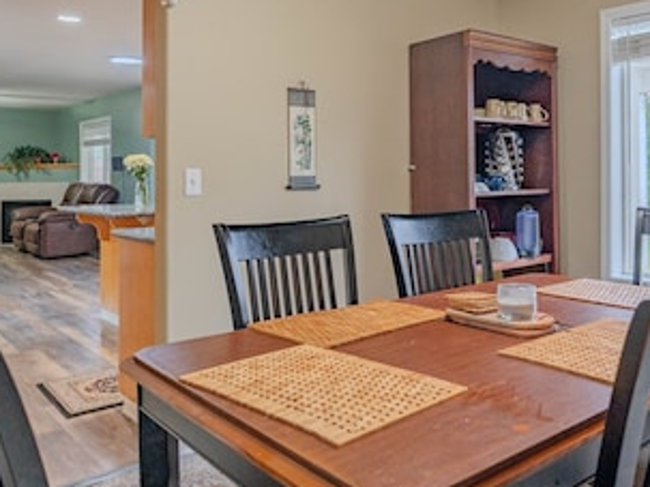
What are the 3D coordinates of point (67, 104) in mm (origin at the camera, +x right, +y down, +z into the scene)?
(-4356, -2450, 11548)

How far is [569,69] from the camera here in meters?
3.43

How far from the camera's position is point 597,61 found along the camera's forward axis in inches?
130

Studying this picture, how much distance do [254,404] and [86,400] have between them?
8.86 ft

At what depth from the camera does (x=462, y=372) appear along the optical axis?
123 cm

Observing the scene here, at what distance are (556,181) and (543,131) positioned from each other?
31 centimetres

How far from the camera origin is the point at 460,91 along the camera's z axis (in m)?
3.11

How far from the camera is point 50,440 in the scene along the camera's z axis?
302cm

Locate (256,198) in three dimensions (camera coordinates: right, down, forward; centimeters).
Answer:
(-29, -21, 294)

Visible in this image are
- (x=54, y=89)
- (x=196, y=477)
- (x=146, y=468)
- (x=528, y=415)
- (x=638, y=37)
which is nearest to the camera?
(x=528, y=415)

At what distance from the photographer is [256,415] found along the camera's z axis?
1.06 meters

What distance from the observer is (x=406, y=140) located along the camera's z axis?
3.42m

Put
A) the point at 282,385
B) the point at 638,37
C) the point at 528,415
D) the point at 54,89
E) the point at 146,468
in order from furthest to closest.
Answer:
the point at 54,89 > the point at 638,37 > the point at 146,468 > the point at 282,385 > the point at 528,415

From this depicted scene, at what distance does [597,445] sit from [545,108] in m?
2.87

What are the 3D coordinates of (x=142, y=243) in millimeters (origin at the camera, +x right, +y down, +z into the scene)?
(-862, -11, 3239)

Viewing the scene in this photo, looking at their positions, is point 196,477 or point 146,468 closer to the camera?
point 146,468

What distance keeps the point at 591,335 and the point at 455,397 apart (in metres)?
0.53

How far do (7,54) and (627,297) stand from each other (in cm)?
673

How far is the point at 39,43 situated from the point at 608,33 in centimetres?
517

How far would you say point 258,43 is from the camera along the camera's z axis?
2884 mm

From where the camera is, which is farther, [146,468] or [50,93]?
[50,93]

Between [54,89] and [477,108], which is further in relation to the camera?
[54,89]

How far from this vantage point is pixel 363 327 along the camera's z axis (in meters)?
1.61
